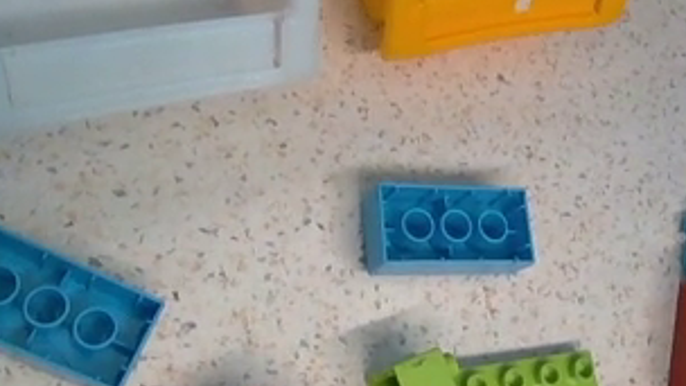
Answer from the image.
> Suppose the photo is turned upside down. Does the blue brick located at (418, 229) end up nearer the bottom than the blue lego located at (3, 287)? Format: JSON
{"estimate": "yes"}
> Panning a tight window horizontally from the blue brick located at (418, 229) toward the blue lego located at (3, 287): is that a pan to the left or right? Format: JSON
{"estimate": "left"}
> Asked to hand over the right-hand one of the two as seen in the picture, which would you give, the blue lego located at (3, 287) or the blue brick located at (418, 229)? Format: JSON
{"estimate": "the blue brick"}
